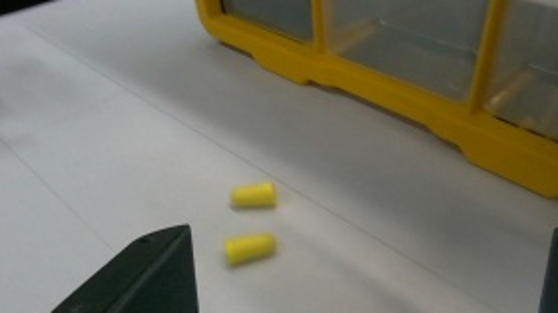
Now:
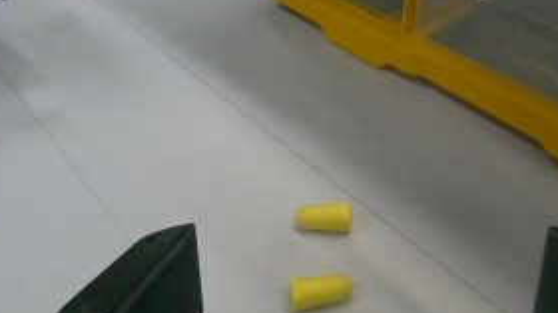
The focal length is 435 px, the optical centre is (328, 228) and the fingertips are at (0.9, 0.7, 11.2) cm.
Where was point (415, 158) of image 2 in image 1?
[330, 149]
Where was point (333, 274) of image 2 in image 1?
[259, 233]
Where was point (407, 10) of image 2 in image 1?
[317, 34]
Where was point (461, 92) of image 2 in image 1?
[367, 96]
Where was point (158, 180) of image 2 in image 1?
[115, 181]
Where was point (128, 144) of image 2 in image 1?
[88, 156]
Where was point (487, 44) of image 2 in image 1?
[382, 56]
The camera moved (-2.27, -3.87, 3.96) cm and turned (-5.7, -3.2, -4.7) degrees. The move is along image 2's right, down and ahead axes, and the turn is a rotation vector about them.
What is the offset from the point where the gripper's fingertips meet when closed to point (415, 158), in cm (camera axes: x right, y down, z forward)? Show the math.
Same point in image 1: (330, 149)
Lens distortion: small
Without the rotation = (330, 149) rotated by (5.7, 3.2, 4.7) degrees = (363, 105)
Disparity in y = 105 - 158 = -53 px
Pixels from centre = 105 - 228 = -123 px
Depth = (focal length × move down - pixels from centre × move ahead) / disparity = (435 × (-3.87) - (-123) × 3.96) / (-53) = (-1683.45 - (-487.08)) / (-53) = -1196.37 / (-53) = 22.6 cm
Right of the camera = (x - centre x) × depth / focal length = (415 - 328) × 22.6 / 435 = 4.5 cm
Down from the camera = (y - centre y) × depth / focal length = (158 - 228) × 22.6 / 435 = -3.6 cm
From the fingertips = (right, down, depth) - fingertips = (4.5, -3.6, 22.6) - (0.9, 0.7, 11.2) = (3.6, -4.3, 11.4) cm
Between the fingers? no
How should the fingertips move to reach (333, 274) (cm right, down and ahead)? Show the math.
Same point in image 1: (259, 233)
Lens distortion: small
Without the rotation = (259, 233) rotated by (5.7, 3.2, 4.7) degrees = (285, 185)
Disparity in y = 185 - 274 = -89 px
Pixels from centre = 185 - 228 = -43 px
Depth = (focal length × move down - pixels from centre × move ahead) / disparity = (435 × (-3.87) - (-43) × 3.96) / (-89) = (-1683.45 - (-170.28)) / (-89) = -1513.17 / (-89) = 17.0 cm
Right of the camera = (x - centre x) × depth / focal length = (333 - 328) × 17.0 / 435 = 0.2 cm
Down from the camera = (y - centre y) × depth / focal length = (274 - 228) × 17.0 / 435 = 1.8 cm
From the fingertips = (right, down, depth) - fingertips = (0.2, 1.8, 17.0) - (0.9, 0.7, 11.2) = (-0.7, 1.1, 5.8) cm
Between the fingers? no
